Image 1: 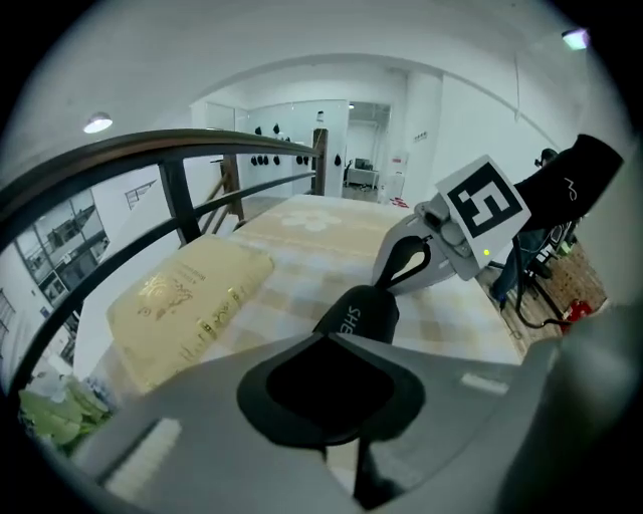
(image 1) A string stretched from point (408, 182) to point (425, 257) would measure 2.534 meters.
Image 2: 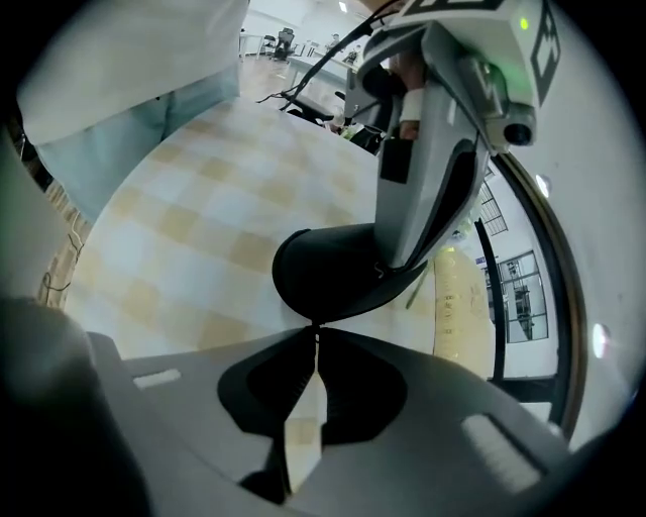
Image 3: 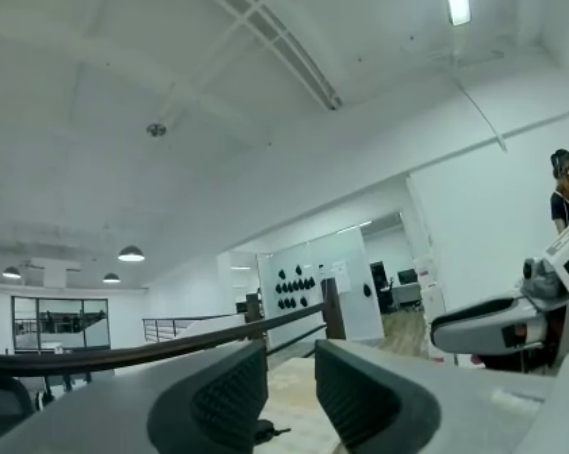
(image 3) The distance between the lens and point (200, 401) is 0.057 meters.
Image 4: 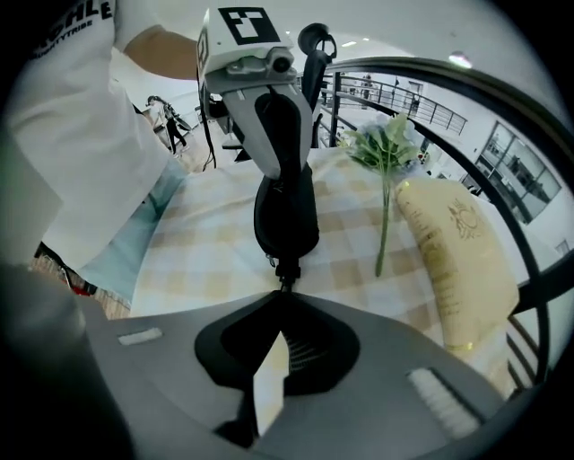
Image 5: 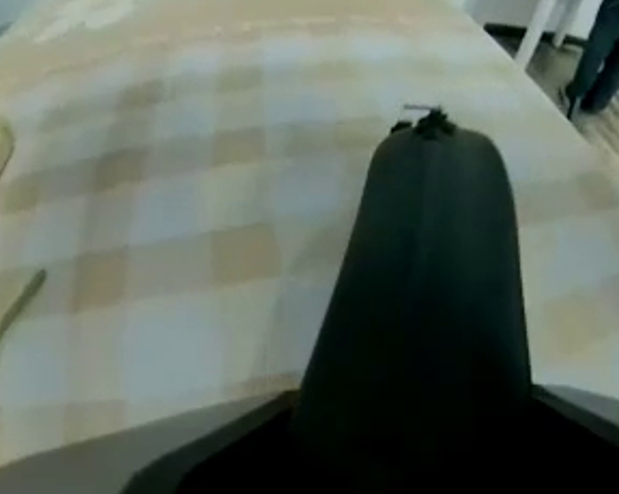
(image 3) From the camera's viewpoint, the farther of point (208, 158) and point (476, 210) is point (208, 158).
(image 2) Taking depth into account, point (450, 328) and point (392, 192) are 0.202 meters apart.
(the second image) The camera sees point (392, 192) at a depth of 0.073 meters.
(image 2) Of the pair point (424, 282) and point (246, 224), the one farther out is point (424, 282).
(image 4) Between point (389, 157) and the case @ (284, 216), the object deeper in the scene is point (389, 157).
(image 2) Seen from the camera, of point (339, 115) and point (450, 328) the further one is point (339, 115).
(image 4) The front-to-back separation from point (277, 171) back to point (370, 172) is 0.099 meters.
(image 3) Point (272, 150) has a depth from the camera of 3.103 meters.
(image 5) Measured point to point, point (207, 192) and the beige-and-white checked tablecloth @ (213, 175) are 0.012 meters apart.
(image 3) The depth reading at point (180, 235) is 4.266 meters.
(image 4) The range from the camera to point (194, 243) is 0.180 meters.
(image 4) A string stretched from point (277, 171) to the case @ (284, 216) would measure 0.045 meters.
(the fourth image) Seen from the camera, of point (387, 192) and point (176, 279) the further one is point (387, 192).
